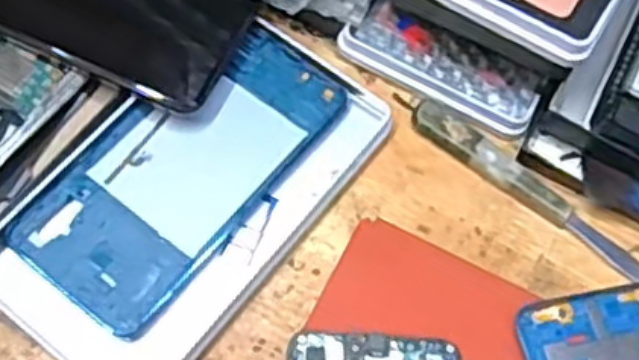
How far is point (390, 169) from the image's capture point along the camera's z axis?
0.434 meters

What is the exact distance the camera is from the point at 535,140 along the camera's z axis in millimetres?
444

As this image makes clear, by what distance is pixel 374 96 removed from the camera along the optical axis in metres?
0.446

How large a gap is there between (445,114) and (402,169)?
0.034 m

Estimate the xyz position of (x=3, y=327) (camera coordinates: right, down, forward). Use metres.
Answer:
(-0.132, 0.062, 0.384)

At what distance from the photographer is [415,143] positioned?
439 mm

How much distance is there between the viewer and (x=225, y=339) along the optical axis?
392 millimetres

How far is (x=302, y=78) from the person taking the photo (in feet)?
1.457

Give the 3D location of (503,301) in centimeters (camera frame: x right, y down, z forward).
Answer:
(7.9, 5.2, 40.5)

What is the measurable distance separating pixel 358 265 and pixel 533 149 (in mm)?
104

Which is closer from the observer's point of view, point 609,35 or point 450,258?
point 450,258

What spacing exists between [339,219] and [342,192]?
0.52 inches

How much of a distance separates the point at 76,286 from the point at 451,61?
201 mm

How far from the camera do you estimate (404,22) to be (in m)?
0.451

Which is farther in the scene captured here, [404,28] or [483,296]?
[404,28]

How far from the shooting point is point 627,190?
16.87 inches

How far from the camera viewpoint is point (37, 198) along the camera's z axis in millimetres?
399

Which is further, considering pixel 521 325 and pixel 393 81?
pixel 393 81

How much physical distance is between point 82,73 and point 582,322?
248 mm

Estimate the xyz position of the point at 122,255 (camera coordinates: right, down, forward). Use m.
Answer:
(-0.085, 0.033, 0.397)

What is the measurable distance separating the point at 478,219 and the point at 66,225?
18.6cm
